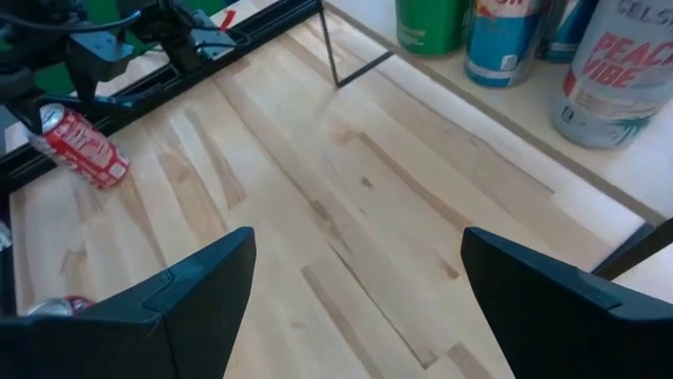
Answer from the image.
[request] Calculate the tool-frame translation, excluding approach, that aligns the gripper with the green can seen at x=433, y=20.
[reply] 6.8 cm to the right, 8.6 cm up
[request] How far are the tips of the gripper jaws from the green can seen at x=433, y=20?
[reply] approx. 23.8 cm
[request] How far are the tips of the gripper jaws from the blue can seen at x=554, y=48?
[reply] approx. 26.7 cm
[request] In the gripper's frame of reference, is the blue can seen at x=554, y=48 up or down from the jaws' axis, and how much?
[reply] 6.5 cm up
